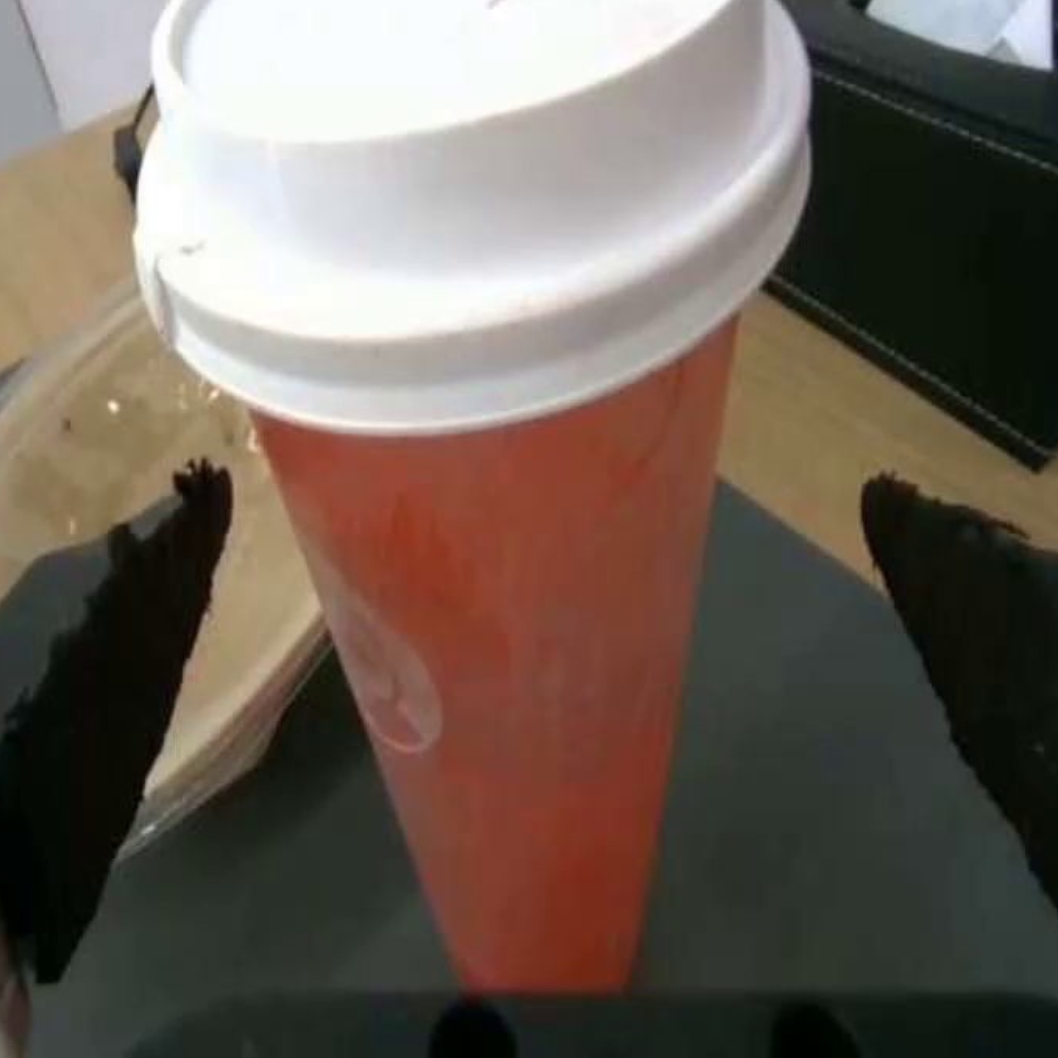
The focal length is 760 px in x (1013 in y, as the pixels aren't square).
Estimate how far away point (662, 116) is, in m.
0.072
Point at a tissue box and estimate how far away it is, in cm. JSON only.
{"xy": [1015, 228], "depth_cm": 28.0}
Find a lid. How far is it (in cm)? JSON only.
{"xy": [443, 202], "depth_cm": 7.3}
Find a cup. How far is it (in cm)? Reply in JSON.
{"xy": [464, 295], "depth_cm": 7.2}
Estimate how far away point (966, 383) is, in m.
0.316
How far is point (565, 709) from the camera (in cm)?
11.4
